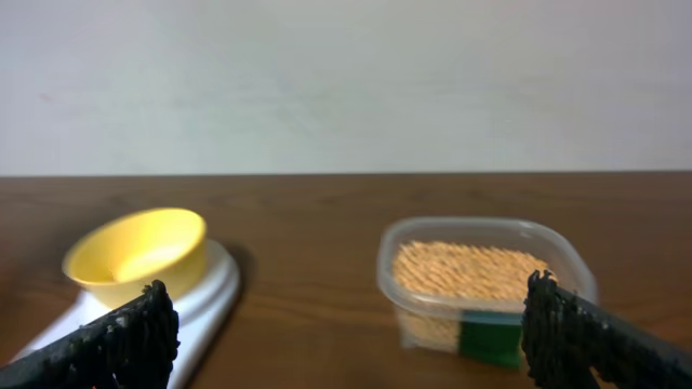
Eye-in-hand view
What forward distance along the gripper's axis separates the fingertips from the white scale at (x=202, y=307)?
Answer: Around 0.180 m.
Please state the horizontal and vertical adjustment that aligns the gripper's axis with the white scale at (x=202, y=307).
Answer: Left 0.132 m / down 0.162 m.
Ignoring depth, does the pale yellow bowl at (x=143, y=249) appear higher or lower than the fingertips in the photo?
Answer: Higher.
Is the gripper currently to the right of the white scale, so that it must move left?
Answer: Yes.
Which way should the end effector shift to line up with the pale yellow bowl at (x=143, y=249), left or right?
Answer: Left.
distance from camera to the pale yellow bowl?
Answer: Around 0.374 m.
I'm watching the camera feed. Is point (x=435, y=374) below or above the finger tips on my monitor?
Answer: Below.
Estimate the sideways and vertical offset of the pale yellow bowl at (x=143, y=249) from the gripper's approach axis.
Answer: Left 0.216 m / down 0.139 m.
